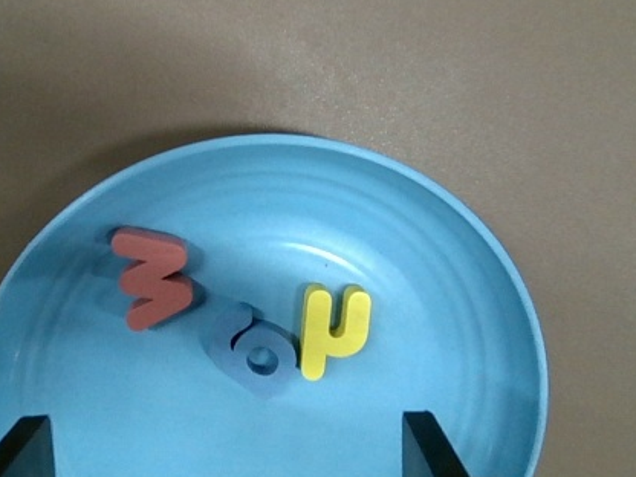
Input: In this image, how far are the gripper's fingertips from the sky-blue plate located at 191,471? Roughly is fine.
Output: 7cm from the fingertips.
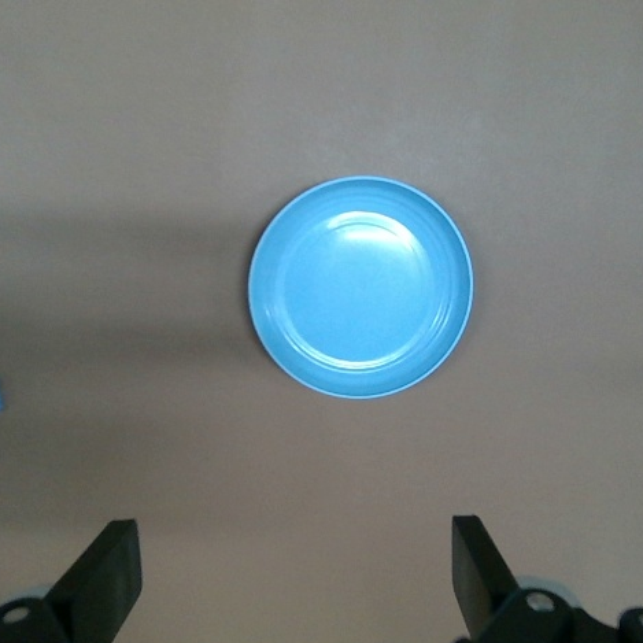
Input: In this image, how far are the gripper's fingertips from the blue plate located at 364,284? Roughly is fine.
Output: 34cm from the fingertips.
